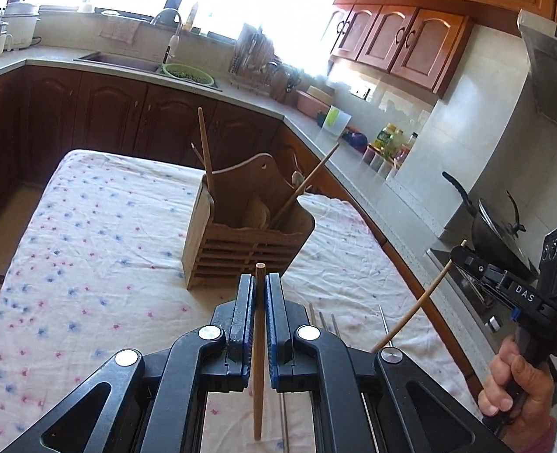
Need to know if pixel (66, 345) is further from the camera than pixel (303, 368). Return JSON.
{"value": true}
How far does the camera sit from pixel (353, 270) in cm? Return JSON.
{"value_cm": 56.1}
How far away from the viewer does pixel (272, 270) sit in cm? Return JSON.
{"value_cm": 38.7}
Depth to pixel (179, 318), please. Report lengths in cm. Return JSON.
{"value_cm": 30.3}
